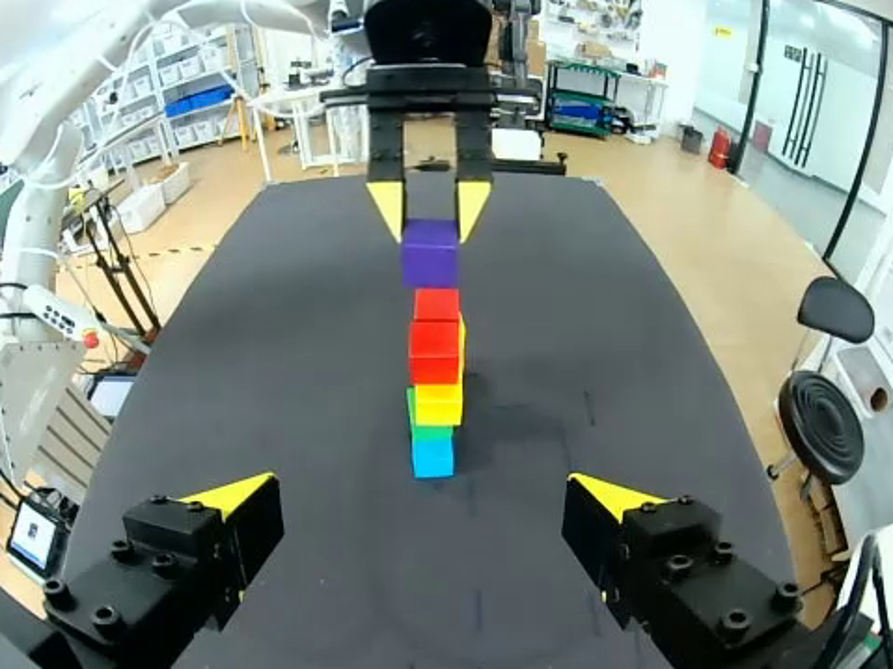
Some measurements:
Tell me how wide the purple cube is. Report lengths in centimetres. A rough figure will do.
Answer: 3 cm
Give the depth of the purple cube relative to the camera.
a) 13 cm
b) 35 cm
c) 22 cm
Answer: c)
